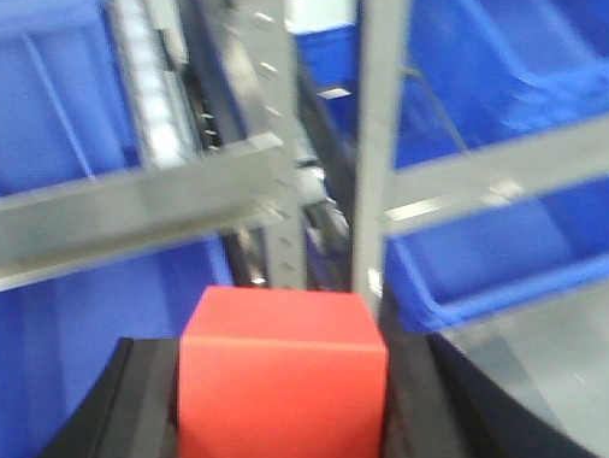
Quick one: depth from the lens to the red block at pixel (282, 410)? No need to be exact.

Approximately 9 cm

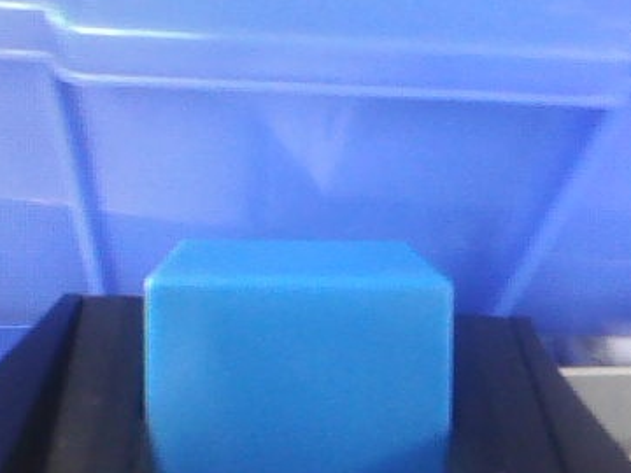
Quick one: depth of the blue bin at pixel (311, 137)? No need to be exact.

Approximately 23 cm

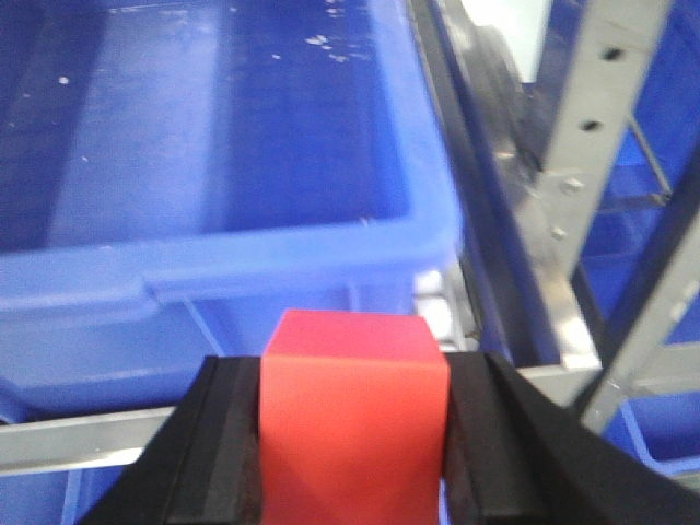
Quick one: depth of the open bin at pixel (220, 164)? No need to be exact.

Approximately 45 cm

